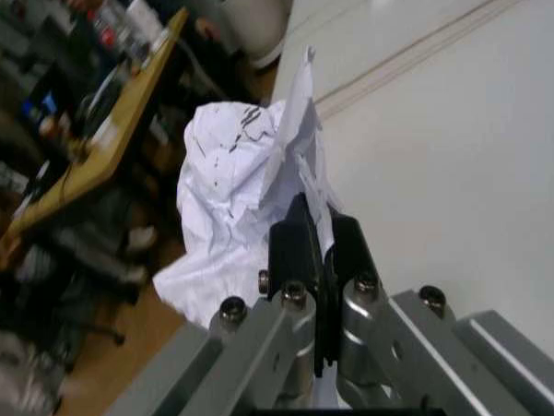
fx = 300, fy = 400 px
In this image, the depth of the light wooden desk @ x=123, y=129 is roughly one thousand eighty-nine millimetres.
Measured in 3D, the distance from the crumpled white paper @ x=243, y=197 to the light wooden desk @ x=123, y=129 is one thousand ninety-five millimetres.
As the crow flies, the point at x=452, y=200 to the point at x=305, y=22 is four hundred twenty millimetres.
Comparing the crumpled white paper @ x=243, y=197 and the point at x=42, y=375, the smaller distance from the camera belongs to the crumpled white paper @ x=243, y=197.
